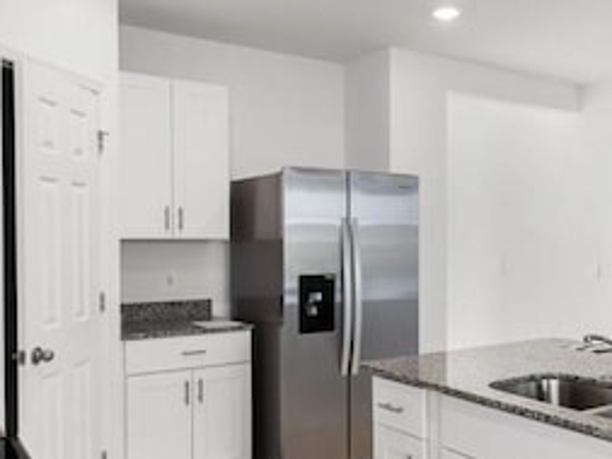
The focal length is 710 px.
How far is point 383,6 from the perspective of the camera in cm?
372

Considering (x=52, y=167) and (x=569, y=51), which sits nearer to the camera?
(x=52, y=167)

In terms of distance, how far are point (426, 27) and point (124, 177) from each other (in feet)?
6.22

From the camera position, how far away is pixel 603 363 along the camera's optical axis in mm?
2427

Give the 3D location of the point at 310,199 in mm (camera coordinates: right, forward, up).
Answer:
(41, 3886, 165)

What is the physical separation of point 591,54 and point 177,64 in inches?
106

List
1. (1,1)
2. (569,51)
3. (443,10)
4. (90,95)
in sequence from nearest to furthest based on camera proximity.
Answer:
(1,1)
(90,95)
(443,10)
(569,51)

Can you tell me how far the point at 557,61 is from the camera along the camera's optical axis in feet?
15.7

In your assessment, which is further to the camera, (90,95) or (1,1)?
(90,95)

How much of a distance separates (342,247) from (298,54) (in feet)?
4.82

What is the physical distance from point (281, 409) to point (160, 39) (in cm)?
226

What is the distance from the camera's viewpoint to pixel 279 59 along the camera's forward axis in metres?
4.69

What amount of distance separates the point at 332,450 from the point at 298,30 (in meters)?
2.42

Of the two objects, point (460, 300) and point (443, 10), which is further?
point (460, 300)

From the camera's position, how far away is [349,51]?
4638 mm

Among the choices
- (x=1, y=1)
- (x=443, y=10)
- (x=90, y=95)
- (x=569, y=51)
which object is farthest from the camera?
(x=569, y=51)

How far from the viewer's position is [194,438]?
3791 millimetres

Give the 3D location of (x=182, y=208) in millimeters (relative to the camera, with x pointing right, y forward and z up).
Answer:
(-666, 4024, 113)

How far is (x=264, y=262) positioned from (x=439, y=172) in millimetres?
1412

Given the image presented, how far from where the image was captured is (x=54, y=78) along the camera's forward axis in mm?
2900

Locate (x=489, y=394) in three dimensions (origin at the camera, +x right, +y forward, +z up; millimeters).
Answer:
(542, 2016, -485)

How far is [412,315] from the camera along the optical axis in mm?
4272

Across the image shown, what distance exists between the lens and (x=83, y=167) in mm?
3142
